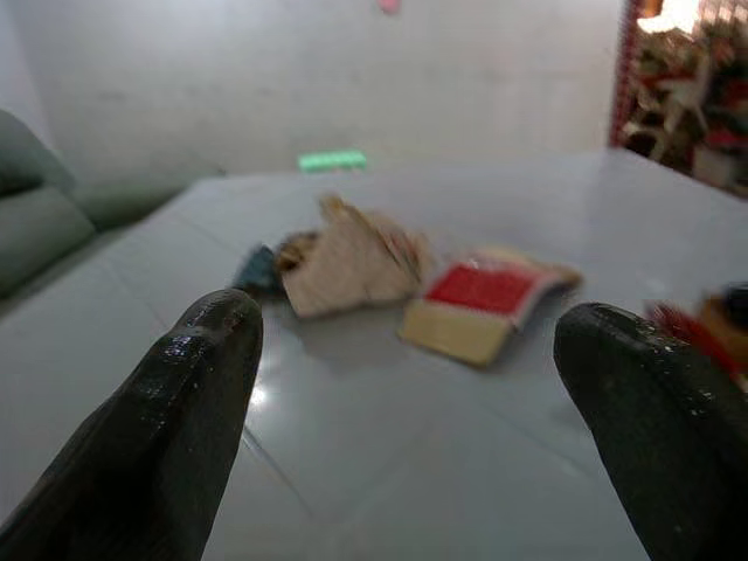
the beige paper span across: 12.0 centimeters
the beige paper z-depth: 36.1 centimeters
